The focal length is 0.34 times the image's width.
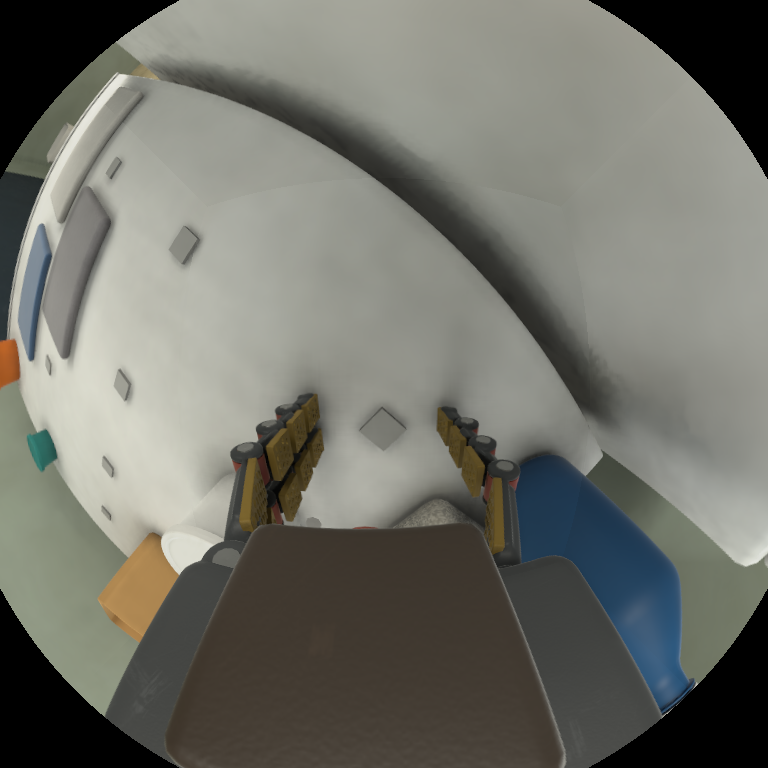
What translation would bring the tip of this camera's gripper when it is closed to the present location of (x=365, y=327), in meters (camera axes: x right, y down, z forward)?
(-0.009, -0.068, 0.006)

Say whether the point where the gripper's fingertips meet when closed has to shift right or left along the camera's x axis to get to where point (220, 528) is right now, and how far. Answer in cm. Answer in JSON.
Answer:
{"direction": "left", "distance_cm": 10.4}

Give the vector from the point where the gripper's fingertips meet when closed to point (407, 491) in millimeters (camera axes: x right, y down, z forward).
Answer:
(23, 59, 40)

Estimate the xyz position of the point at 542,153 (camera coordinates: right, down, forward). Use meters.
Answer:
(0.067, -0.097, 0.065)

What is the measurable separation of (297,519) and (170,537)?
114 mm

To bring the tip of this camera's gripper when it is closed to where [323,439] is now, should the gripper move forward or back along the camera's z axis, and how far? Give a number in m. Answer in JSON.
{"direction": "forward", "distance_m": 0.026}

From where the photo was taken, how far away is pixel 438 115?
0.082 metres

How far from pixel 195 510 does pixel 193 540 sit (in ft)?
0.128

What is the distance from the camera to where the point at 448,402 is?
0.611 ft

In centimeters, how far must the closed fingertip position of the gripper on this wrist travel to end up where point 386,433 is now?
2.1

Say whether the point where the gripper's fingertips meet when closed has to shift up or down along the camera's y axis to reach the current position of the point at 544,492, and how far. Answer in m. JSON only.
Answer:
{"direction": "down", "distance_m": 0.049}

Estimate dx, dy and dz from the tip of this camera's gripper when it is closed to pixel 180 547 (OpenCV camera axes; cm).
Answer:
(-13.9, 8.4, -4.8)

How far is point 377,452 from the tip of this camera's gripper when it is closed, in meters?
0.037

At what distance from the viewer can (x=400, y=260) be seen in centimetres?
16.1

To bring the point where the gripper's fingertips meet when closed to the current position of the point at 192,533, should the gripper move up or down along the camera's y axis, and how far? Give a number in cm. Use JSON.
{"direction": "down", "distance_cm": 6.3}

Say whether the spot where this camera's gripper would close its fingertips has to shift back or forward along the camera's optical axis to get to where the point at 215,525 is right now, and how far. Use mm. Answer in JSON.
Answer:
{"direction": "back", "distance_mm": 35}

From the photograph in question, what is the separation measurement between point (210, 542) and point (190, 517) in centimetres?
4.0

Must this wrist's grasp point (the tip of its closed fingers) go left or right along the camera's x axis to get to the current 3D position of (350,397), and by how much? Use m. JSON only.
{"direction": "left", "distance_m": 0.020}

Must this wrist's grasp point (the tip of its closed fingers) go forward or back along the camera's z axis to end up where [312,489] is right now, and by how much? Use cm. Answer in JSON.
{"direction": "forward", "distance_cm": 3.8}

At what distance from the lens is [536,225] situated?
112mm
